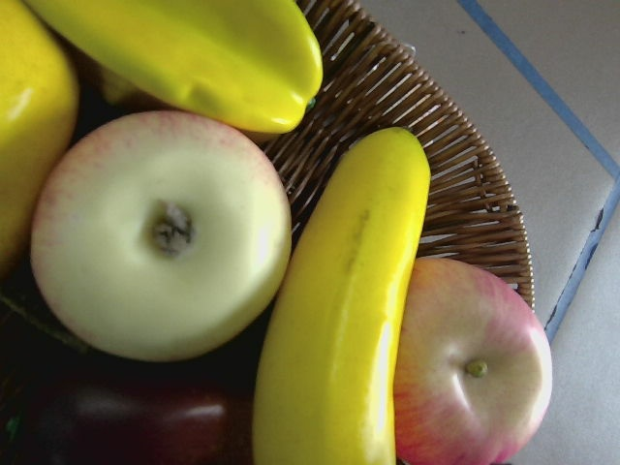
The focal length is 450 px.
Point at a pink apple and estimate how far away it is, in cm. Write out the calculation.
Location: (162, 225)
Endpoints: (39, 204), (285, 269)
Size in pixels = sqrt((285 - 39)^2 + (269 - 204)^2) = 254 px
Real size ≈ 7.0 cm
Distance from the camera = focal length * real size / size in pixels = 450 * 7.0 / 254 = 12.4 cm
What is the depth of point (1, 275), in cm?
13.9
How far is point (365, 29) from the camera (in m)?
0.181
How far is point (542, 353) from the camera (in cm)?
16.6
